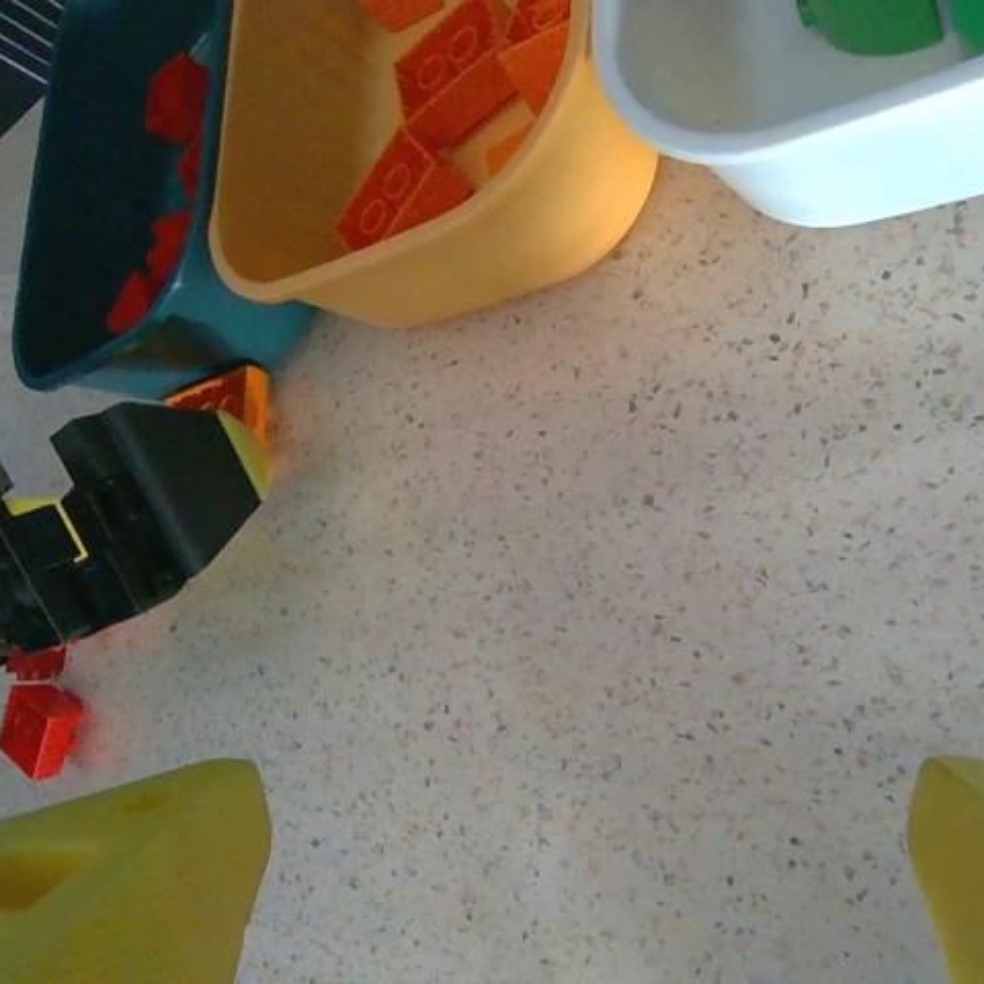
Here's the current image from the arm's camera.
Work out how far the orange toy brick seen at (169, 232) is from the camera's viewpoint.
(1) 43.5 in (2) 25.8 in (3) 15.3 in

3

